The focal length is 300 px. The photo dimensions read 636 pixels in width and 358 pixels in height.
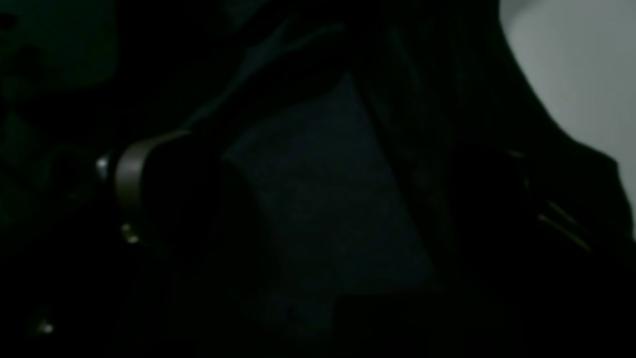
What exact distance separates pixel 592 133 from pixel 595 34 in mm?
51

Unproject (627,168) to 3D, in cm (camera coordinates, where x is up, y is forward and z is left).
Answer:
(0.5, 13.4, -14.2)

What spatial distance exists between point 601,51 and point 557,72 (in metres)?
0.026

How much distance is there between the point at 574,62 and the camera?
142 millimetres

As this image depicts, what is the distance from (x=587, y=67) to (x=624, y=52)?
0.86 inches

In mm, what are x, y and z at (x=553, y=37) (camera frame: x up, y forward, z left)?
(68, 143, -114)

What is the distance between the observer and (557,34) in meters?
0.144

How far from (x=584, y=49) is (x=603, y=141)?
0.149 ft

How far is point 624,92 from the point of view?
13.9cm

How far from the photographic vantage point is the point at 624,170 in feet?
0.439

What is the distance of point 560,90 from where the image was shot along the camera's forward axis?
14.0 centimetres

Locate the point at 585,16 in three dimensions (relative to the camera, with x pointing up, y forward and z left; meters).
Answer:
(0.080, 0.145, -0.131)

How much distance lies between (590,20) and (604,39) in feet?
0.037

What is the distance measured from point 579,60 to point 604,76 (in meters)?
0.013

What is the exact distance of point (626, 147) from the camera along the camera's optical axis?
13.5 centimetres

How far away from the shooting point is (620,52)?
142 millimetres

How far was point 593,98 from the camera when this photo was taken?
139mm

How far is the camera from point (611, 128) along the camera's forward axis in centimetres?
13.6
